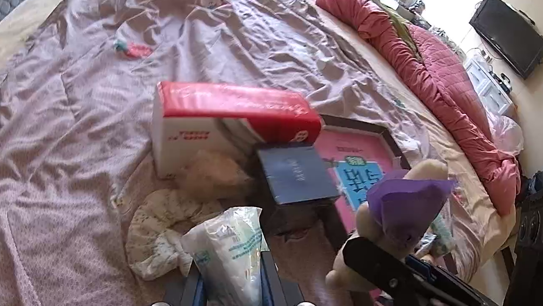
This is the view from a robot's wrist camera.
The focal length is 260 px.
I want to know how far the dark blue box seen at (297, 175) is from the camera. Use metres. Its depth is about 0.251 metres.
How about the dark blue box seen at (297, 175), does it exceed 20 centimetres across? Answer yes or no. No
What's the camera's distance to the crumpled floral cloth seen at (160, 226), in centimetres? Approximately 22.7 centimetres.
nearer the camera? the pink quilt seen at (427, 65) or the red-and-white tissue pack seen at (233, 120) The red-and-white tissue pack is the nearer one.
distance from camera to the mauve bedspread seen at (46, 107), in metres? That's 0.266 metres.
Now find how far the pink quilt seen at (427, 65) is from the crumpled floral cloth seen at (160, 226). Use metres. About 1.177 metres, straight-line.
